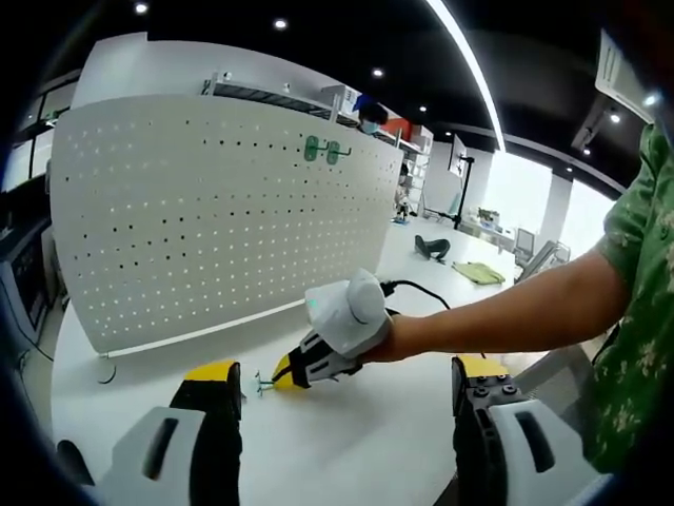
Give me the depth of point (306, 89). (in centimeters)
~245.7 centimeters.
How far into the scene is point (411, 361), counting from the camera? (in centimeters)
~36.0 centimeters.
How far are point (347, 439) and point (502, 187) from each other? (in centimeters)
~590.2 centimeters.
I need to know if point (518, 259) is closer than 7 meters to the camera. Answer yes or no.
Yes.
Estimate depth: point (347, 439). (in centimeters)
~21.2 centimeters.
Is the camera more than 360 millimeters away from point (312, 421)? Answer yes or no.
No.
